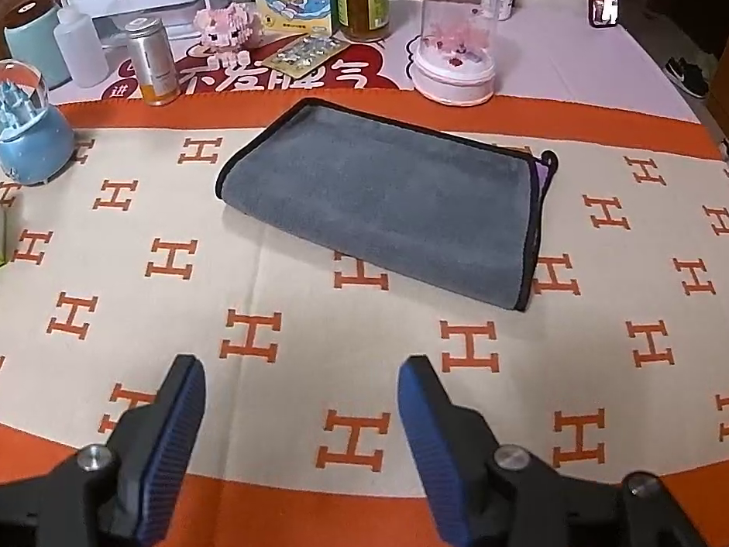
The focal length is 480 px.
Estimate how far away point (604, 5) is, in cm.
63.9
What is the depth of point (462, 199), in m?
0.431
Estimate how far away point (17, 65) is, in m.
0.451
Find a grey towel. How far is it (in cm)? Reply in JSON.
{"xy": [443, 211], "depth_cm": 42.4}
